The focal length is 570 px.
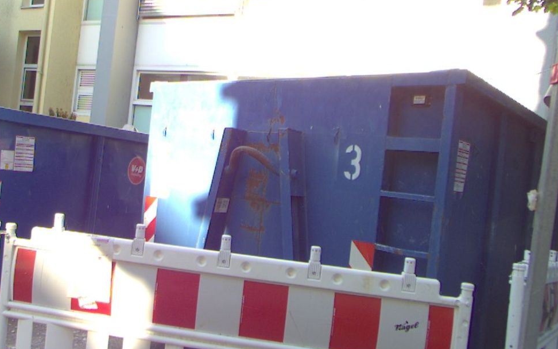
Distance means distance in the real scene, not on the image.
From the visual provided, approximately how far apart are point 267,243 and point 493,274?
1533 millimetres

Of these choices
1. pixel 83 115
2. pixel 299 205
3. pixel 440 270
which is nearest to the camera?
pixel 440 270

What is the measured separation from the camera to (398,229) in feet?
11.6

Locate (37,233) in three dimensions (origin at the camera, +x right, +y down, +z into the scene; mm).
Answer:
(-2142, 503, 4753)

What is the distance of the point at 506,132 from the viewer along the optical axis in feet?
13.3

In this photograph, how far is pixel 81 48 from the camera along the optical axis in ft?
41.0

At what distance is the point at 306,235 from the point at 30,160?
2.52m

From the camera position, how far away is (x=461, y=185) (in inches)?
138

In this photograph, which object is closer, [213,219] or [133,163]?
[213,219]

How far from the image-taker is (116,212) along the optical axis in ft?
18.6

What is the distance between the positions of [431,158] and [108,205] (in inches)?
131

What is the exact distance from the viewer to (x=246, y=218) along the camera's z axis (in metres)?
3.97

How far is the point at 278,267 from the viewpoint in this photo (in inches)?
148

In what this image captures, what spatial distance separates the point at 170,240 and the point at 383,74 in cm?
688

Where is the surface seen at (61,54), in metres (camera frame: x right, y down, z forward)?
(-4.81, -2.58, 12.00)

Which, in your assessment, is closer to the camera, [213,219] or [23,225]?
[213,219]

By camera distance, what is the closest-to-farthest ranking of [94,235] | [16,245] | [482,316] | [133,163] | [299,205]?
[299,205], [482,316], [16,245], [94,235], [133,163]

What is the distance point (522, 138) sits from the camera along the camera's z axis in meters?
4.61

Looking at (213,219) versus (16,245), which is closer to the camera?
(213,219)

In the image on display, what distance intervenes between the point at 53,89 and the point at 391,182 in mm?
10189

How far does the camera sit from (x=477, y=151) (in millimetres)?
3656

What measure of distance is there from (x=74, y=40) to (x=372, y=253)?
10888 mm

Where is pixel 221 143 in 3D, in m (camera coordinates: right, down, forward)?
(-0.42, -0.21, 4.08)
